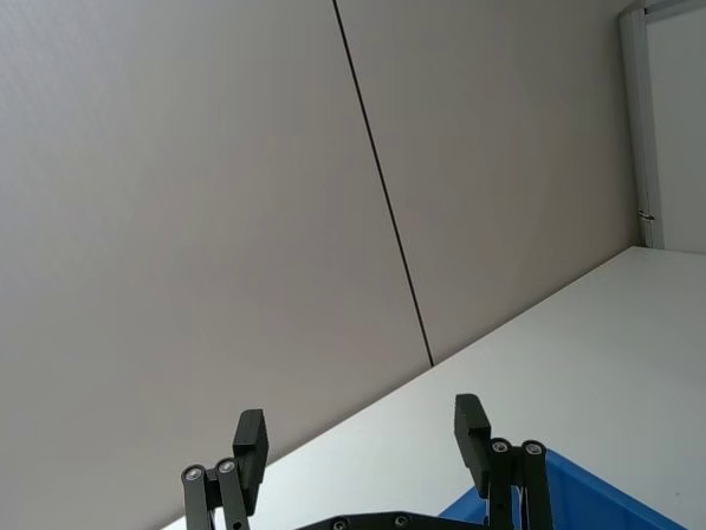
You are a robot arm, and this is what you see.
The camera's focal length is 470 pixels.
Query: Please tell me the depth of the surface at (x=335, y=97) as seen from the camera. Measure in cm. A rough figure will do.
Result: About 49 centimetres from the camera.
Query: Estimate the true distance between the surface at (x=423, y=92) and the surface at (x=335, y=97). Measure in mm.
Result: approx 116 millimetres
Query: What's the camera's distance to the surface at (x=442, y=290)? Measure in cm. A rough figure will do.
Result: It's 60 centimetres away.
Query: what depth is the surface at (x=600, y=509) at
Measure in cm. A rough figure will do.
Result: 29 centimetres or so.
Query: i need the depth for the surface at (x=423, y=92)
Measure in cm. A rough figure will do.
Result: Maybe 54 centimetres.
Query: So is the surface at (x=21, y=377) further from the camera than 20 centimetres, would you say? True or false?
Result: true
